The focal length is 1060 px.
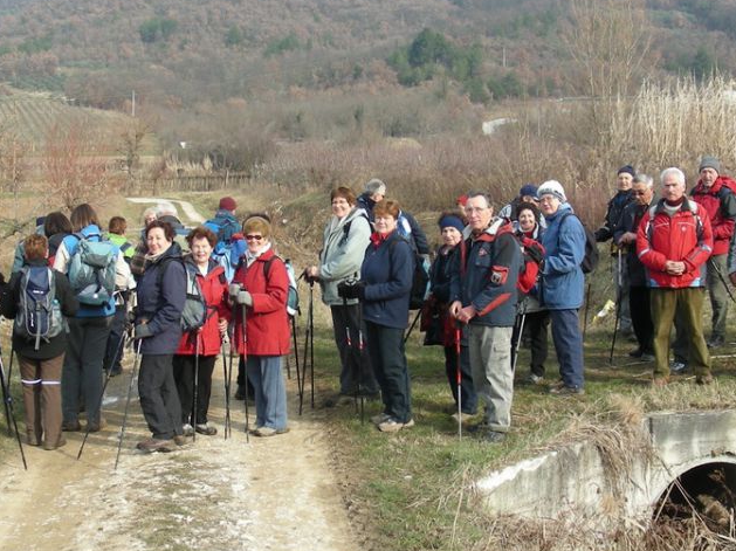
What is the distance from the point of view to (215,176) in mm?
56180

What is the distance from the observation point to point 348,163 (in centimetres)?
3673

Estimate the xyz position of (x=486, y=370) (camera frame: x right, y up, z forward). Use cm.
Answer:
(100, -80, 902)

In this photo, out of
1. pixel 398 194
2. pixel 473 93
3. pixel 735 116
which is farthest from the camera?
pixel 473 93

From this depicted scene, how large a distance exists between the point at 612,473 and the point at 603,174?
46.5ft

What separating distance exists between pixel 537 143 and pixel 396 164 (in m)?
7.55

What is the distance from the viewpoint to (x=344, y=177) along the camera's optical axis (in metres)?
35.5

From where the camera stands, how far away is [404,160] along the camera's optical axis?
3294cm

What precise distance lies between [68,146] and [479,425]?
998 inches

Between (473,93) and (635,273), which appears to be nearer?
(635,273)

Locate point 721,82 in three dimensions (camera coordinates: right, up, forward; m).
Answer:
(7.49, 4.10, 22.98)

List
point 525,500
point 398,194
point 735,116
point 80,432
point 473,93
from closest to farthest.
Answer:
point 525,500 < point 80,432 < point 735,116 < point 398,194 < point 473,93

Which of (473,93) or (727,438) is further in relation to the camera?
(473,93)

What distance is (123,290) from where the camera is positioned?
35.6ft

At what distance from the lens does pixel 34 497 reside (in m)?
8.13

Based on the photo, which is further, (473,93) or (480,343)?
(473,93)

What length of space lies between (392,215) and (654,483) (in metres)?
3.39

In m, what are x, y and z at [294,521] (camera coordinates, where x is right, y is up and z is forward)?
(-0.54, -1.79, 7.66)

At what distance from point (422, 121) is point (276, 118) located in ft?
38.8

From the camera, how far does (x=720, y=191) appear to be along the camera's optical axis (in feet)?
37.9

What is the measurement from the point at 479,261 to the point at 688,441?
8.65 feet

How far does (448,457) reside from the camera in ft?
27.8

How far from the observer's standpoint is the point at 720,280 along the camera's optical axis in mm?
12111
